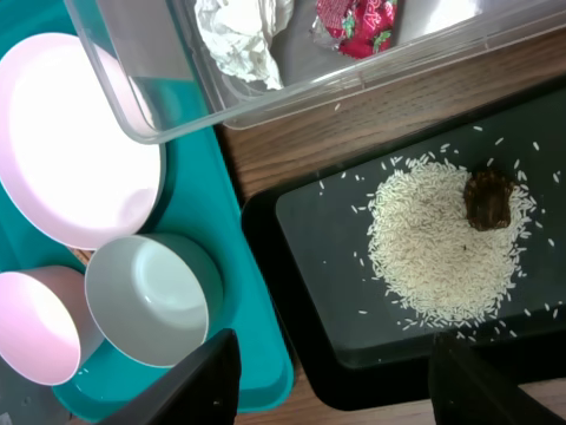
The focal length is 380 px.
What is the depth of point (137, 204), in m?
0.344
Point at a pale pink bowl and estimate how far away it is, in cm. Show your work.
Position in the image: (46, 337)
Opposite edges: (24, 272), (61, 382)
Size in the image = sqrt((61 - 24)**2 + (382 - 272)**2) = 116 px
Physical size ~ 11.4 cm
Depth = focal length * physical size / size in the image = 380 * 11.4 / 116 = 37.3 cm
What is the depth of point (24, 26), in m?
0.338
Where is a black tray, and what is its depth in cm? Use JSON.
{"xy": [363, 358], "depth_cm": 33.2}
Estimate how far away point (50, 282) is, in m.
0.343
